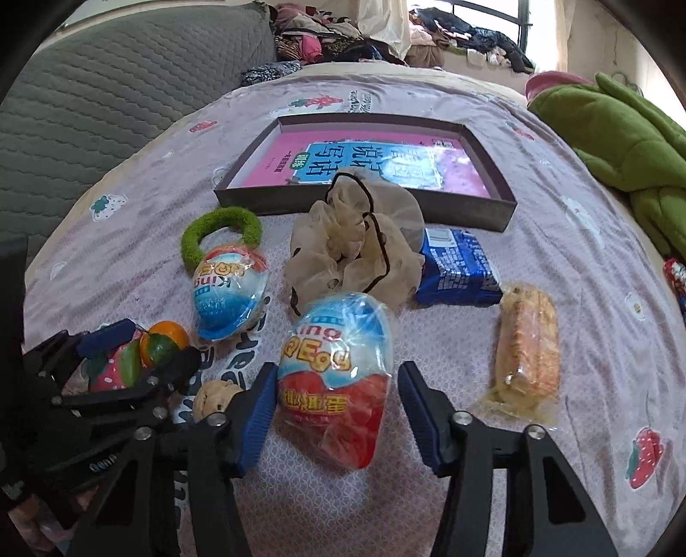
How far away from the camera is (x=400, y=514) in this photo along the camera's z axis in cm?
9.3

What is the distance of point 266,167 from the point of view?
0.297m

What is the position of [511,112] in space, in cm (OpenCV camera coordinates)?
(45.5, -49.9, 45.5)

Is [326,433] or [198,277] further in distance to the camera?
[198,277]

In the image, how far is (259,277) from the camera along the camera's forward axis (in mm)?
158

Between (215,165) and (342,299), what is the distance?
12.96 inches

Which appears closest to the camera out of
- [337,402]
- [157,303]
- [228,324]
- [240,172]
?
[337,402]

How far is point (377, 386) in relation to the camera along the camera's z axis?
9.6cm

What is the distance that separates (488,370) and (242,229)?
0.740 ft

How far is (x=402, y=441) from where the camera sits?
0.115m

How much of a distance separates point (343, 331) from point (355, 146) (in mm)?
307

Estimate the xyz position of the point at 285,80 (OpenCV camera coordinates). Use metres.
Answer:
(-0.187, -0.745, 0.649)

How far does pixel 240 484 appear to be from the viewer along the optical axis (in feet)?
0.352

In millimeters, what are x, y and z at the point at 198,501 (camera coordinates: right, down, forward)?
(-34, 48, 42)

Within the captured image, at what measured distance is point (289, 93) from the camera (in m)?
0.517

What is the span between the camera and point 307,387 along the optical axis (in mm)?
93

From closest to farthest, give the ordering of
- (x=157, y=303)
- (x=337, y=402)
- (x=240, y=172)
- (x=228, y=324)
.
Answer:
1. (x=337, y=402)
2. (x=228, y=324)
3. (x=157, y=303)
4. (x=240, y=172)

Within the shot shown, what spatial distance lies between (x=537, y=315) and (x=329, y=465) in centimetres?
14.9

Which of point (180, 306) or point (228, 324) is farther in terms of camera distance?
point (180, 306)

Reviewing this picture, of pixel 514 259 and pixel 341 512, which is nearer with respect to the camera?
pixel 341 512

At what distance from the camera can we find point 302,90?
0.529 metres

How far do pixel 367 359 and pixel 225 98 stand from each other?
2.998ft

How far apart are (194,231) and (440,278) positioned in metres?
0.205
